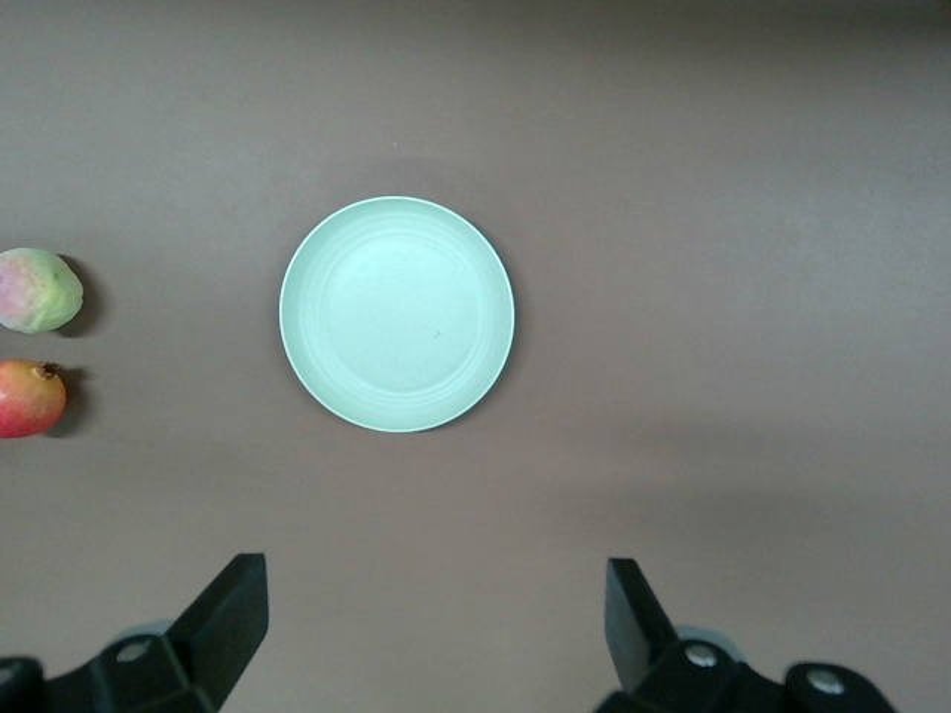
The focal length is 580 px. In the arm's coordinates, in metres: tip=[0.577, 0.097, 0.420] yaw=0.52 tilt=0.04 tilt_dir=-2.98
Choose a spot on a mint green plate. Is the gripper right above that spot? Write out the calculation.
Mint green plate: pixel (397, 305)
Spot straight below the gripper: (479, 376)
Offset right in the picture ≈ -0.082 m
Offset up in the picture ≈ 0.071 m
Picture right, in the arm's axes = (cos(yaw), sin(yaw)) = (cos(0.52), sin(0.52)) = (0.868, 0.497)
Picture up, in the arm's axes = (-sin(yaw), cos(yaw)) = (-0.497, 0.868)
Move = offset right × picture right + offset up × picture up = -0.082 × (0.868, 0.497) + 0.071 × (-0.497, 0.868) = (-0.106, 0.021) m
New position = tip + move = (0.577, 0.097) + (-0.106, 0.021) = (0.471, 0.118) m
Length of the move = √((-0.106)² + 0.021²) = 0.108 m
Lined up (within 0.02 m)? 0.108 ≥ 0.02, so no
